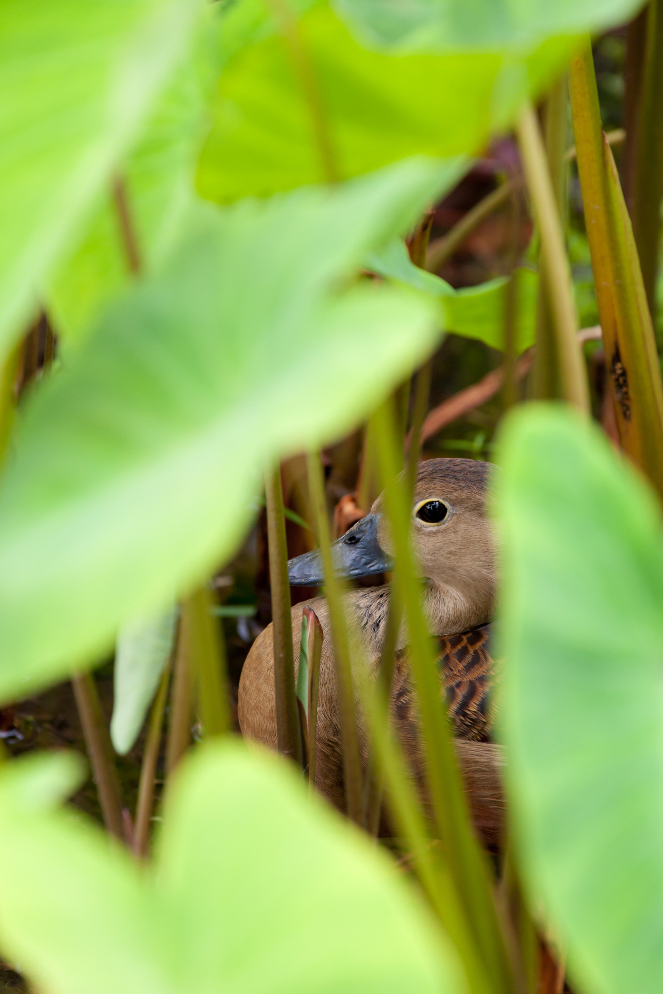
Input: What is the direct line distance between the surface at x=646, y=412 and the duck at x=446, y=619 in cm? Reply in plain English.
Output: I'd say 19.1cm.
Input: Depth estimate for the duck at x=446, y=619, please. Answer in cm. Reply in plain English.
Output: Somewhere near 62.5cm.
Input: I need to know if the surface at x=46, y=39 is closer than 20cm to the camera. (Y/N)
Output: N
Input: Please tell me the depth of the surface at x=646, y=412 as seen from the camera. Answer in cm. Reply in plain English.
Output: Depth: 45.9cm.
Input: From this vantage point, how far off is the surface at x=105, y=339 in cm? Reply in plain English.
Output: About 31.0cm.
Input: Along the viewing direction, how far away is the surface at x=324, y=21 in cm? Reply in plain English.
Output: About 32.2cm.
